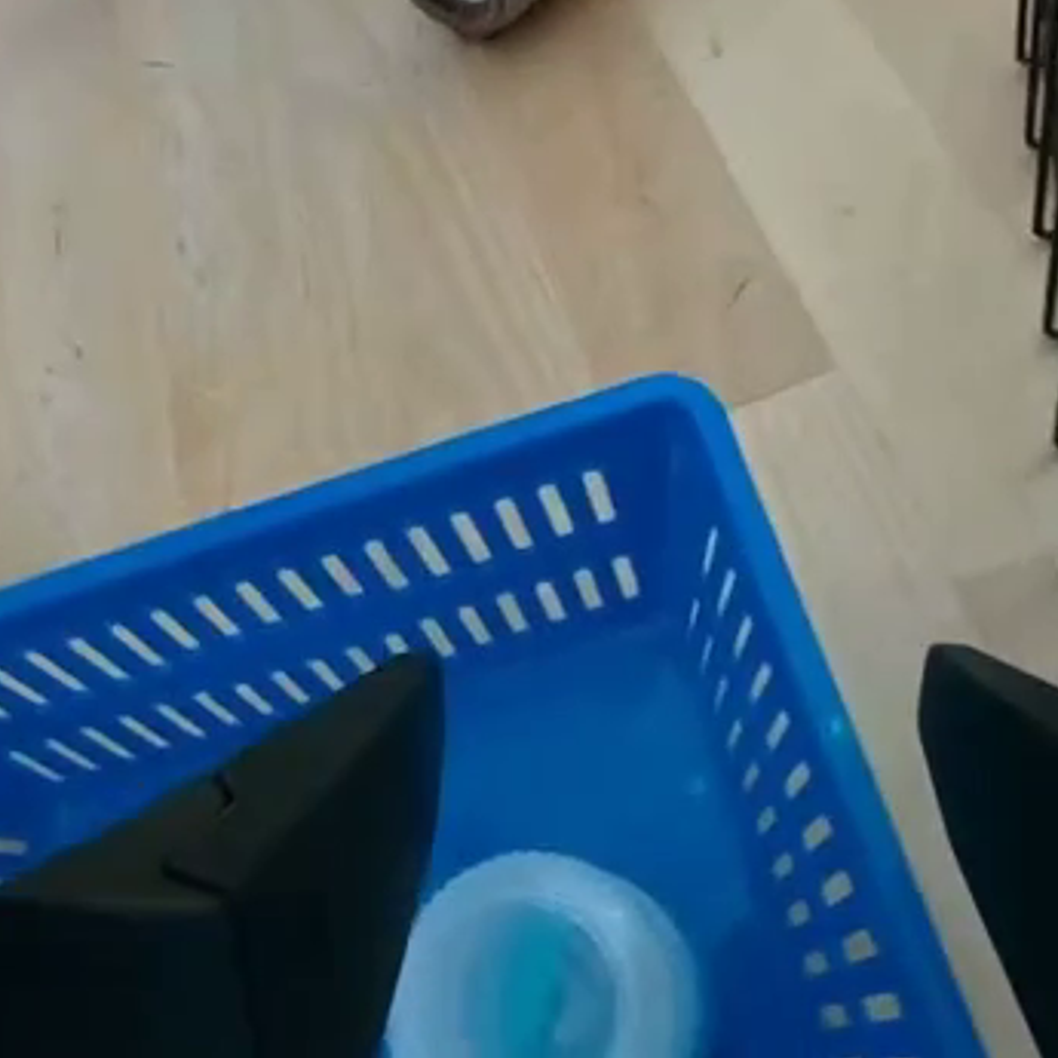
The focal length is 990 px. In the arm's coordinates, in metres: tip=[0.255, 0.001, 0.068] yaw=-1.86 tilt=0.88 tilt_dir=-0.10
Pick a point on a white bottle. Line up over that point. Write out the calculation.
White bottle: pixel (532, 958)
Where the gripper would land: (728, 802)
Error right in the image: about -0.018 m
Error up in the image: about -0.027 m
Image right, in the arm's axes = (cos(yaw), sin(yaw)) = (cos(-1.86), sin(-1.86)) = (-0.285, -0.958)
Image up, in the arm's axes = (-sin(yaw), cos(yaw)) = (0.958, -0.285)
Move = error right * image right + error up * image up = -0.018 * (-0.285, -0.958) + (-0.027) * (0.958, -0.285) = (-0.021, 0.025) m
Target = tip + move = (0.255, 0.001) + (-0.021, 0.025) = (0.234, 0.026) m
Length of the move = sqrt((-0.021)^2 + 0.025^2) = 0.033 m
Lined up already (within 0.02 m)? 0.033 >= 0.02, so no
